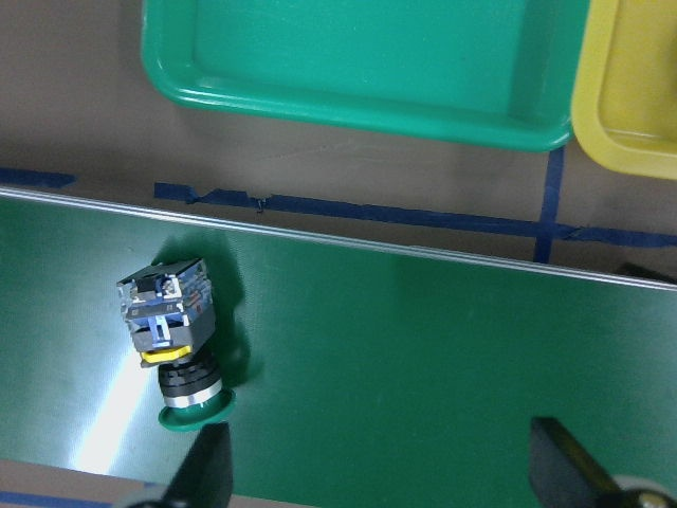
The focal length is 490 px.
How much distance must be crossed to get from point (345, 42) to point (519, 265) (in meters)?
0.163

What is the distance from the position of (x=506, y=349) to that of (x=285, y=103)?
0.179 meters

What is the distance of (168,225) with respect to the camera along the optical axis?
0.249 meters

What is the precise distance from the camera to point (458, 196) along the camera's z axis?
308 mm

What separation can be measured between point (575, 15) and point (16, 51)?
329mm

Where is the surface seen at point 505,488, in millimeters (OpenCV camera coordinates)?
(90, 128, 269)

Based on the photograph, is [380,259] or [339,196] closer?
[380,259]

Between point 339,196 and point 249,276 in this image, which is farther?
point 339,196

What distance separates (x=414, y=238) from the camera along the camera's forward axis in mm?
314

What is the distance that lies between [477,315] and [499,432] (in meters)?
0.067

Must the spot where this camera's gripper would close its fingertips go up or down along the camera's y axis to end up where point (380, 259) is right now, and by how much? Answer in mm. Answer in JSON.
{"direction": "up", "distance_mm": 55}

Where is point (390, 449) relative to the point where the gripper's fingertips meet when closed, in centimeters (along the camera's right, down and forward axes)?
(1.5, 4.8, 10.7)

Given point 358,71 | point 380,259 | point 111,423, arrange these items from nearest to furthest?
point 380,259, point 111,423, point 358,71

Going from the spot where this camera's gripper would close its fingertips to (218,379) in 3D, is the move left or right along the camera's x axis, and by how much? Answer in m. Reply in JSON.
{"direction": "left", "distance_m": 0.072}

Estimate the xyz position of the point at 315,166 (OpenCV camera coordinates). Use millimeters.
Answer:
(-16, -55, 307)

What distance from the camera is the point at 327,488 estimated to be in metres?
0.272

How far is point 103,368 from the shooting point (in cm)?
26.4

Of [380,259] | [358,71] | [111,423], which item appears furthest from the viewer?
[358,71]

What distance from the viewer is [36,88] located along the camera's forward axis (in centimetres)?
30.4

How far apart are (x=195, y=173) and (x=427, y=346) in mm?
178

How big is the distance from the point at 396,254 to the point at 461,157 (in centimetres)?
9.4

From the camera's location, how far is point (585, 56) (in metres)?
0.262

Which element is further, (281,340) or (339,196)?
(339,196)

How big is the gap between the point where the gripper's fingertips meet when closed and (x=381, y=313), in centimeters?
9.8

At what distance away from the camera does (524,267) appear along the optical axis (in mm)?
248

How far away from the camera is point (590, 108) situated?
0.267m

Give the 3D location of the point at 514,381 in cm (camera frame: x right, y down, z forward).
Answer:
(9.1, 6.7, 25.8)
